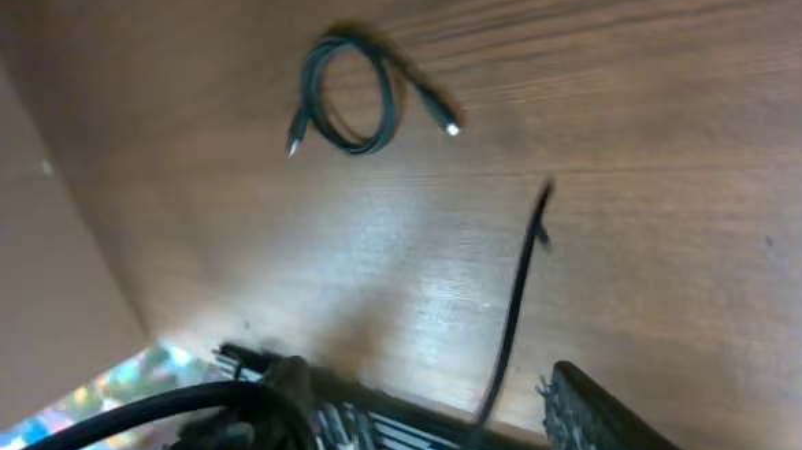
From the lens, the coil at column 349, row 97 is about 33.6 cm away.
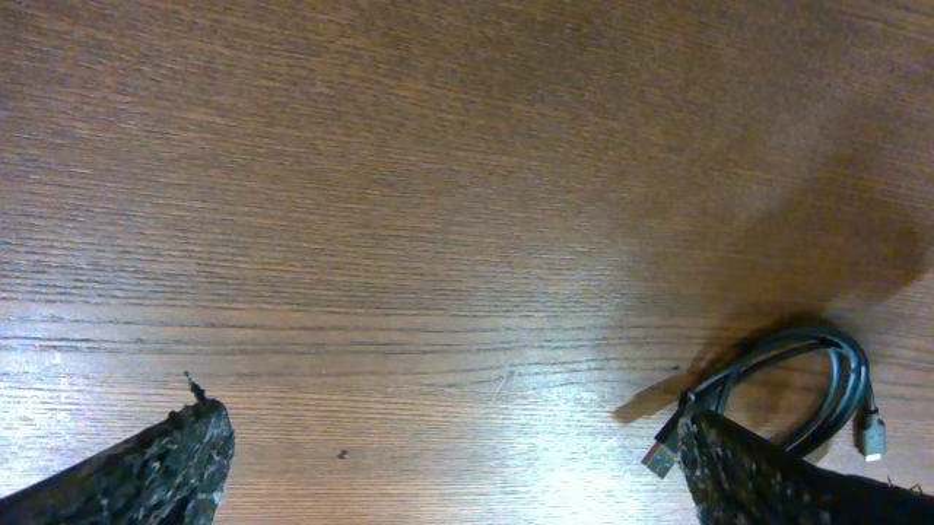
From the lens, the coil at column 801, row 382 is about 24.3 cm away.
